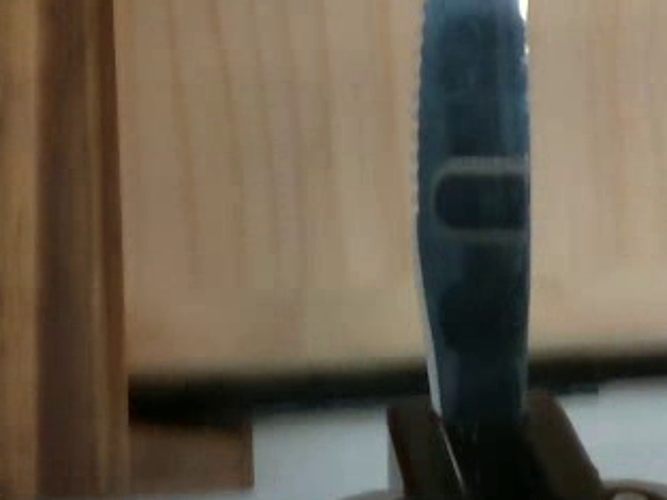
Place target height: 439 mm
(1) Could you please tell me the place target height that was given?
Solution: 439 mm
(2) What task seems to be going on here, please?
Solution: Gripping or moving a long object
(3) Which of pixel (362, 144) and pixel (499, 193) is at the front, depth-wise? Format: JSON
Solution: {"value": "pixel (499, 193)"}
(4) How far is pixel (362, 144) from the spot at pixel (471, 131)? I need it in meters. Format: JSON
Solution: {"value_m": 0.21}
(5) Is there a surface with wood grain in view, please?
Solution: Yes, there is.
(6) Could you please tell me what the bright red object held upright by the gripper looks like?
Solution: The object at the gripper is actually dark blue, not red, and is long with a ridged edge.
